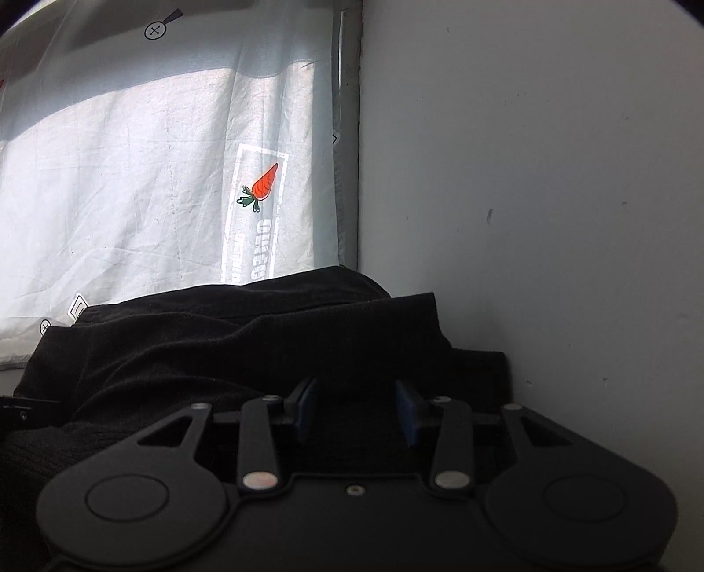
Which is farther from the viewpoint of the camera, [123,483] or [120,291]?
[120,291]

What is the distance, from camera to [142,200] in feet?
1.04

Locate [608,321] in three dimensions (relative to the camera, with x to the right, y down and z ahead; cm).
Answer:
(10.0, 0.7, 10.3)

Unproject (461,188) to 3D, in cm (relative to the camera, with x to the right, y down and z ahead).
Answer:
(6.5, -7.4, 19.1)

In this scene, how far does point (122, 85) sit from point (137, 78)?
0.070 feet

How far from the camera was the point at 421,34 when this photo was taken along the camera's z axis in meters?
0.18

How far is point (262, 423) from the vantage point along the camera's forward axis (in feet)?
0.26

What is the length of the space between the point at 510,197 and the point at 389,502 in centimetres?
15.3

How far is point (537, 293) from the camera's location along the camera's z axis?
143mm

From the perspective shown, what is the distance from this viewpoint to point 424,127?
217 millimetres

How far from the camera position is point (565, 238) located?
0.12 m

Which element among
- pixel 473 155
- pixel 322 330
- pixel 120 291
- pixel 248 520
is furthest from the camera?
pixel 120 291

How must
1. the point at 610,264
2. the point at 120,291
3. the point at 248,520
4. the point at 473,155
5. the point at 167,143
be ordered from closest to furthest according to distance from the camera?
the point at 248,520, the point at 610,264, the point at 473,155, the point at 167,143, the point at 120,291

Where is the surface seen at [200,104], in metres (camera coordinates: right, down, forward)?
(-0.175, -0.221, 0.279)

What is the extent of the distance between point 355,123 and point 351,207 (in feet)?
0.34

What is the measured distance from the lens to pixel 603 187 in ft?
0.31

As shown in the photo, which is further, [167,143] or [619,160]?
[167,143]

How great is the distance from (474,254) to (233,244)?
0.28m

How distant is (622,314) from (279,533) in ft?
0.43

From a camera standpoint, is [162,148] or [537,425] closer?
[537,425]

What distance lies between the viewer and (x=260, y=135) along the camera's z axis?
312mm

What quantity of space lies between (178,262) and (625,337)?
0.43 meters

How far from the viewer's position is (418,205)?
0.829 ft
